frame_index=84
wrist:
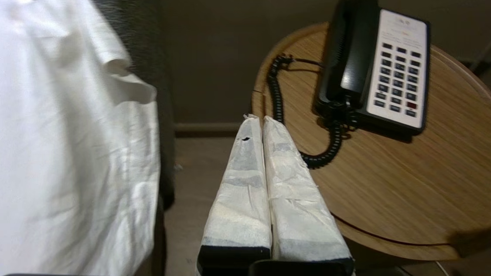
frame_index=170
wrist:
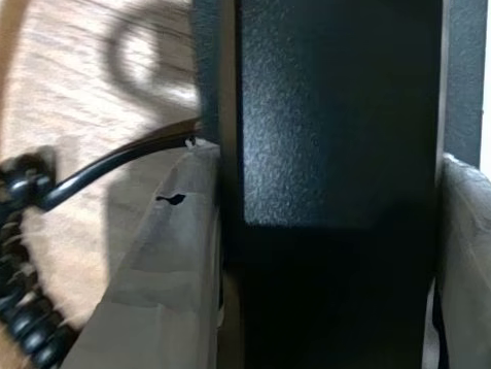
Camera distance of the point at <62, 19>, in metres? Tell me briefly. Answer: 0.205 m.
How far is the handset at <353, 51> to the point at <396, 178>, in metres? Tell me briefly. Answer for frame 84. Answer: Best guess: 0.179 m.
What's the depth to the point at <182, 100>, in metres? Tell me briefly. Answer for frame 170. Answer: Depth: 0.212 m.
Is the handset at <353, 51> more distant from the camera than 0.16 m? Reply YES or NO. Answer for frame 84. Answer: YES
